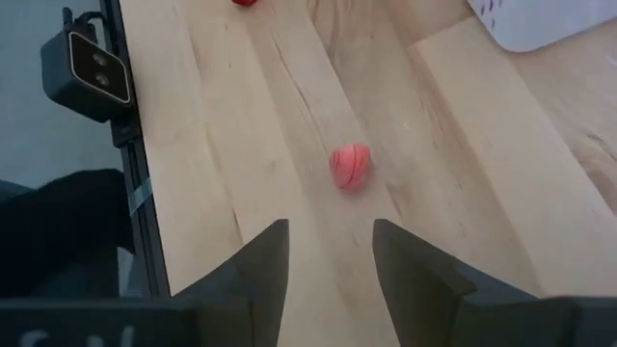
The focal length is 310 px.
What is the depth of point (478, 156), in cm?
16.8
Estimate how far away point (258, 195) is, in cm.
19.7
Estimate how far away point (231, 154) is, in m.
0.210
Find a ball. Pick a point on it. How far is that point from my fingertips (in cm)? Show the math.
Where the fingertips would meet: at (336, 228), depth ≈ 10.9 cm
Ball: at (350, 158), depth ≈ 17.5 cm
Forward = object depth - fingertip depth = 17.5 - 10.9 = 6.6 cm
Right of the fingertips ≈ 1.4 cm
Down from the fingertips ≈ -2.8 cm
Total distance = √(forward² + right² + down²) = √(6.6² + 1.4² + (-2.8)²) = 7.3 cm
